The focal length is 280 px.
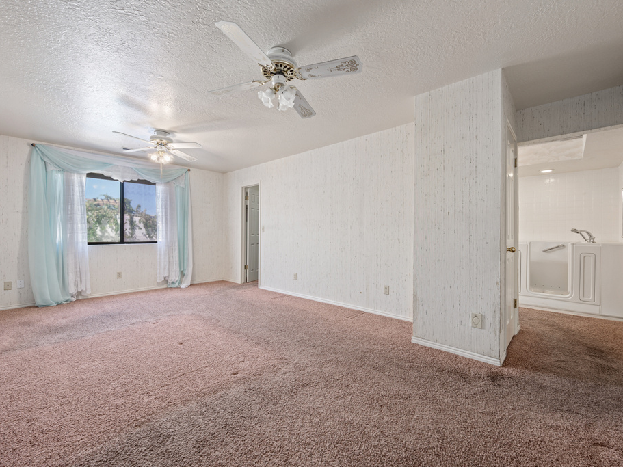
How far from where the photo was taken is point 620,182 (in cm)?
408

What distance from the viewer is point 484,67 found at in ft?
7.21

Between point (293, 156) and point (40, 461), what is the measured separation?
4.35 meters

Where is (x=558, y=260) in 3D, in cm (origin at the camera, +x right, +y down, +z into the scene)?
(393, 42, 441)

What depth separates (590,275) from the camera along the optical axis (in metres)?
3.49

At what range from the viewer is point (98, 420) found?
5.18ft

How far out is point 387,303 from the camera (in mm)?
3561

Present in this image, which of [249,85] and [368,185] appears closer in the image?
[249,85]

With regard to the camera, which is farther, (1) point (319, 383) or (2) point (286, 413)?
(1) point (319, 383)

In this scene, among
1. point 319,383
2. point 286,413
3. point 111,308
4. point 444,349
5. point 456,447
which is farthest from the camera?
point 111,308

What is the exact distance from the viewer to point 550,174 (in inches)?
187

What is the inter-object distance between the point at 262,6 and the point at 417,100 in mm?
1662

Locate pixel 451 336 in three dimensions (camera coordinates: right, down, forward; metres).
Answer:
(1.23, 0.90, 2.44)

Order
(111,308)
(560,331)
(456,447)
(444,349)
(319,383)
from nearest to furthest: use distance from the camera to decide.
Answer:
(456,447) → (319,383) → (444,349) → (560,331) → (111,308)

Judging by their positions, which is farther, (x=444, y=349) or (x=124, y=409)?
(x=444, y=349)

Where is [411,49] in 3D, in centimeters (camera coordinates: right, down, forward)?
(72, -132, 200)

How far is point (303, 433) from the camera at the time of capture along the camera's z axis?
147cm

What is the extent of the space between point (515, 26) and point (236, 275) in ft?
18.4

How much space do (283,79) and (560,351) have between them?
3264mm

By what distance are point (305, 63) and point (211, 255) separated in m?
4.79

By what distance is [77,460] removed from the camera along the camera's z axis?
4.27ft

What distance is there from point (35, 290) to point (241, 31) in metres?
4.76

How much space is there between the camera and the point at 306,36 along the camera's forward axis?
1.87 m
